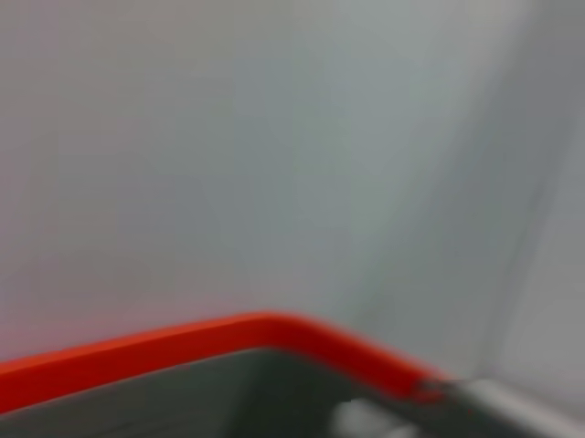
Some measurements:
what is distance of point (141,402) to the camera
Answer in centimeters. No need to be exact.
35cm
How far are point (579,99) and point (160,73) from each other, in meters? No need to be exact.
0.70m
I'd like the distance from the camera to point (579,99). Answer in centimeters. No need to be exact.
80cm
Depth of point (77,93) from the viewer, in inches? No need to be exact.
11in
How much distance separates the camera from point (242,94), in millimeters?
357mm
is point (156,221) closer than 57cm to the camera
Yes
